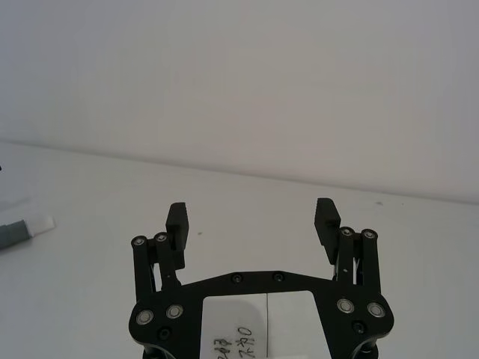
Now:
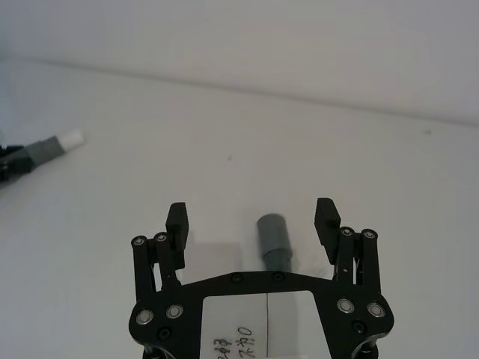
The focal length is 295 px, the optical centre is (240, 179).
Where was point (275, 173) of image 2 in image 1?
[252, 229]
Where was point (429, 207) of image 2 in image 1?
[397, 258]
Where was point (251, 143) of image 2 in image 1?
[228, 200]
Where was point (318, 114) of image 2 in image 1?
[289, 173]
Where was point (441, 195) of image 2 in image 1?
[407, 247]
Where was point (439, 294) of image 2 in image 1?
[417, 345]
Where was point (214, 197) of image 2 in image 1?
[192, 253]
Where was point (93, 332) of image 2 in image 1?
out of view
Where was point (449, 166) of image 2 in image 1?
[411, 219]
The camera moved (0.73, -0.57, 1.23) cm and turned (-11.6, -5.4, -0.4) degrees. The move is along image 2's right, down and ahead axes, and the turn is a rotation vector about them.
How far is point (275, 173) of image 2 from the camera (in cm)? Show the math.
Same point in image 1: (252, 229)
Lens distortion: small
Corrected for the turn = (252, 229) rotated by (11.6, 5.4, 0.4) degrees = (280, 169)
Shift in x = 280 - 275 = 5 px, too small to triangulate
Depth ≈ 37.2 cm
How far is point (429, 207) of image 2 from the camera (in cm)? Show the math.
Same point in image 1: (397, 258)
Lens distortion: small
Corrected for the turn = (397, 258) rotated by (11.6, 5.4, 0.4) degrees = (428, 200)
Shift in y = 200 - 207 = -7 px, too small to triangulate
Depth ≈ 33.2 cm
